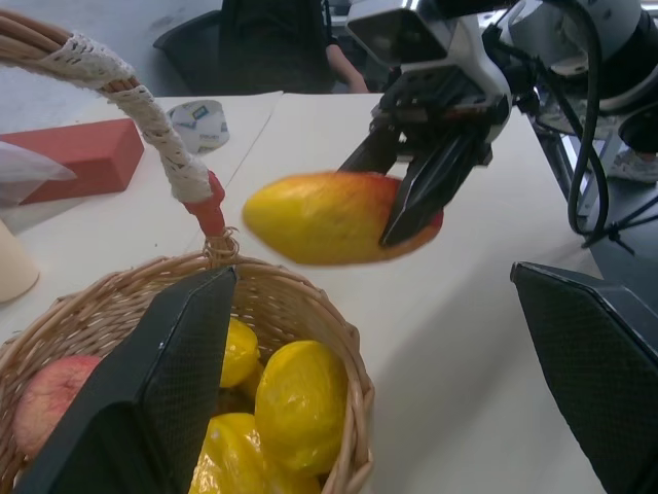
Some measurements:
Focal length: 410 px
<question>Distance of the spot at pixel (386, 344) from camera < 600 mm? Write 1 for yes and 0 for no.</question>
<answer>1</answer>
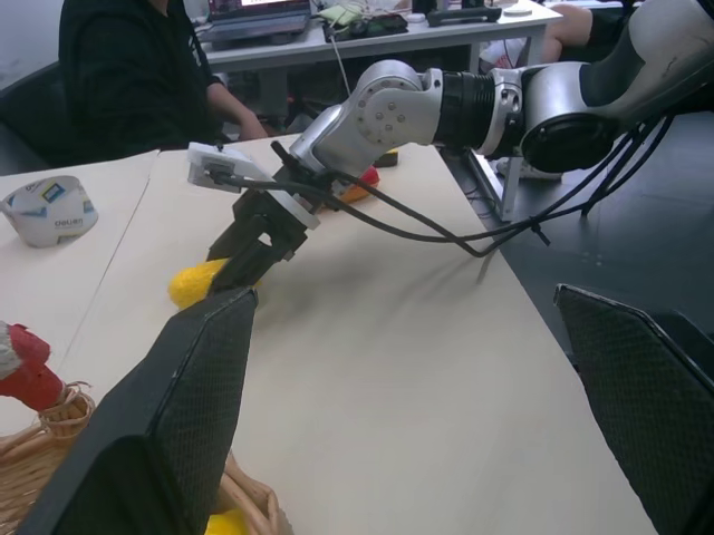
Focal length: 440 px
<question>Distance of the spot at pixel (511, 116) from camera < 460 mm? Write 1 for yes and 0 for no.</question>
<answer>1</answer>
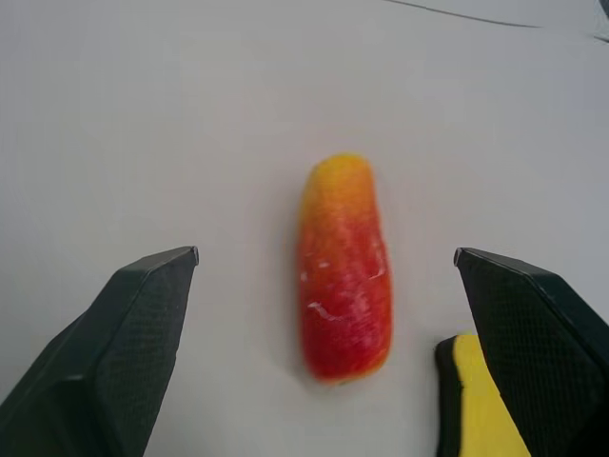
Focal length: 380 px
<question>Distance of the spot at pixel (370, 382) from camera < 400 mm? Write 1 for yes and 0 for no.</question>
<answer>1</answer>
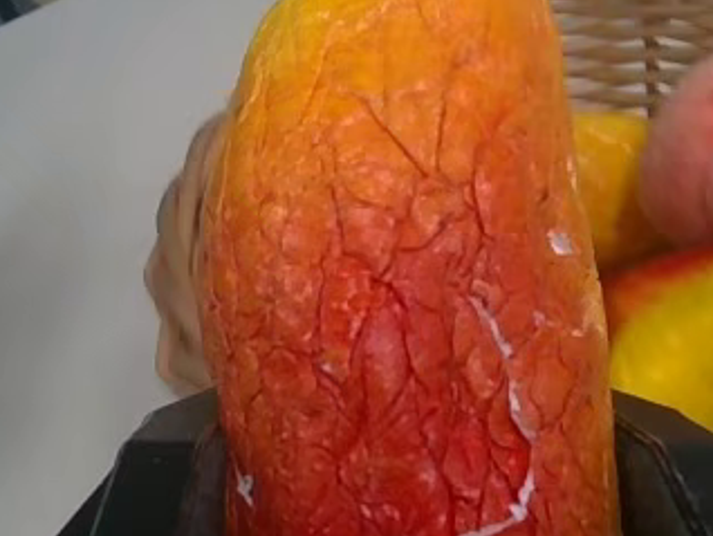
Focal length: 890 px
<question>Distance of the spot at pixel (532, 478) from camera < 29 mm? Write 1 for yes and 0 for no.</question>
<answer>0</answer>
